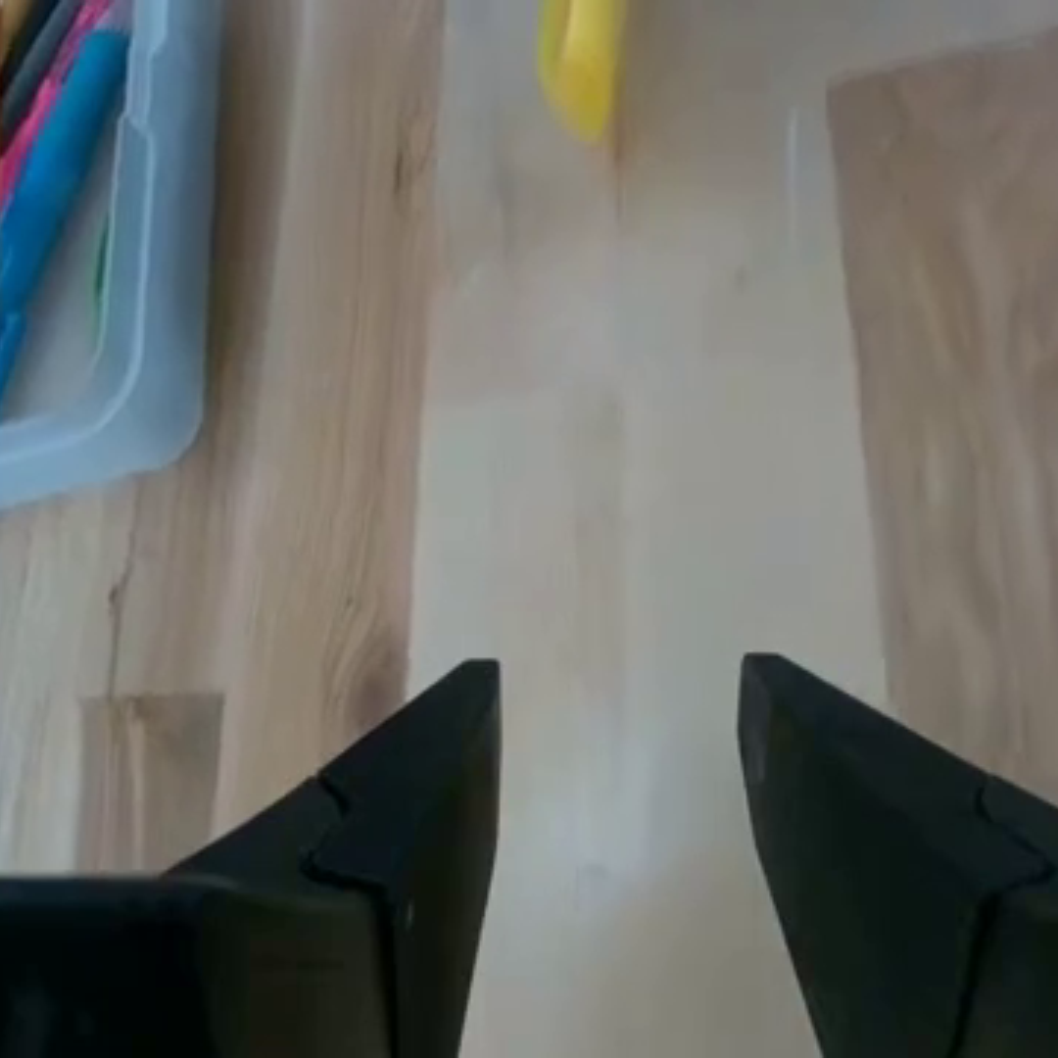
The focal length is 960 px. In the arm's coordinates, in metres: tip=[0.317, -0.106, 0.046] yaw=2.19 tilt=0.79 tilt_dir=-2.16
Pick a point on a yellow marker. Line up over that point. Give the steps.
Yellow marker: at (574, 57)
Going straight down, the gripper lands at: (716, 770)
Gap right in the picture ≈ -0.014 m
Gap up in the picture ≈ 0.137 m
Picture right, in the arm's axes = (cos(yaw), sin(yaw)) = (cos(2.19), sin(2.19)) = (-0.580, 0.814)
Picture up, in the arm's axes = (-sin(yaw), cos(yaw)) = (-0.814, -0.580)
Move = gap right * picture right + gap up * picture up = -0.014 * (-0.580, 0.814) + 0.137 * (-0.814, -0.580) = (-0.103, -0.091) m
Goal = tip + move = (0.317, -0.106) + (-0.103, -0.091) = (0.214, -0.197) m
Distance to move = sqrt((-0.103)^2 + (-0.091)^2) = 0.137 m
Lined up before moving (within 0.02 m)? 0.137 >= 0.02, so no
